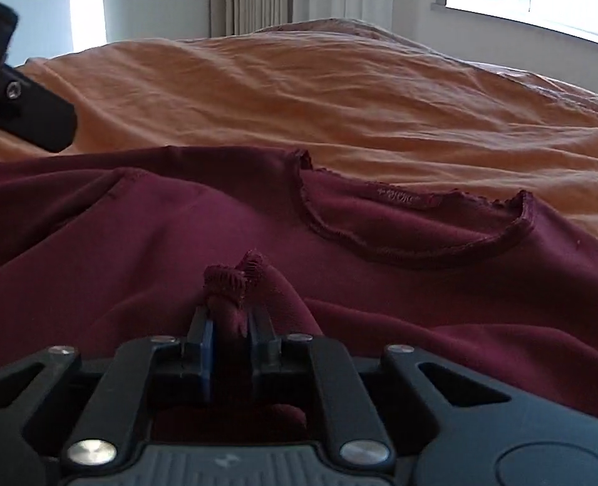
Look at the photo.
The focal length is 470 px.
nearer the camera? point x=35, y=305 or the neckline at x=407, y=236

point x=35, y=305

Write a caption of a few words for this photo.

Robot gripper handling a maroon top on a bed

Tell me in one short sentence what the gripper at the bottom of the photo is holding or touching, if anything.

The gripper is pinching a fold of the maroon garment.

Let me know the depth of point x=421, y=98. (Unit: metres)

0.464 m

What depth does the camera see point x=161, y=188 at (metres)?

0.250 m

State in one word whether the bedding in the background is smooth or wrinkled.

Wrinkled

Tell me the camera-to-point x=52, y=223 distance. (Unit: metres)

0.221 m

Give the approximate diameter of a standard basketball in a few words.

About 24 centimetres

